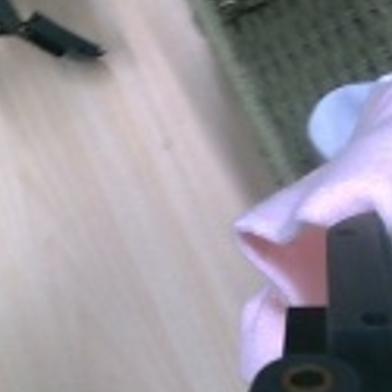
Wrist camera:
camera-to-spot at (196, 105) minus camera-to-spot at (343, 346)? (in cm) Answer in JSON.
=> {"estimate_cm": 30.2}
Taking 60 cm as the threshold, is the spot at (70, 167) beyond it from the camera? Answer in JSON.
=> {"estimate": false}
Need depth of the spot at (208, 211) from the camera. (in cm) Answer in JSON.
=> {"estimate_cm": 36.2}
